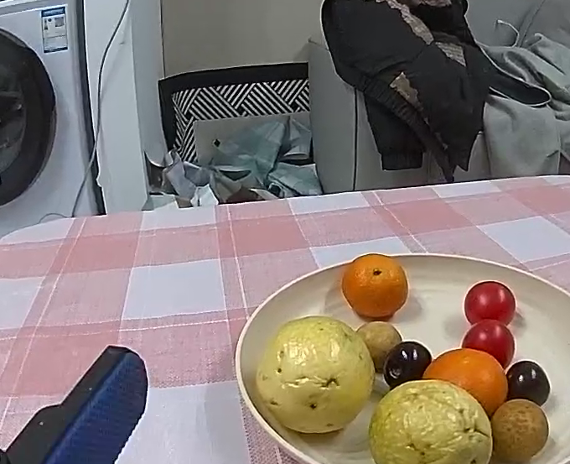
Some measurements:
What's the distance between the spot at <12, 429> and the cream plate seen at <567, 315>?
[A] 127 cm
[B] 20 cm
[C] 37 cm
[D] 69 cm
C

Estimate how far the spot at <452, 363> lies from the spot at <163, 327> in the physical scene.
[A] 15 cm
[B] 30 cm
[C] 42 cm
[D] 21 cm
D

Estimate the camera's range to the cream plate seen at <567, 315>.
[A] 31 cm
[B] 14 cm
A

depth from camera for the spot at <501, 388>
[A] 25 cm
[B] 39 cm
A

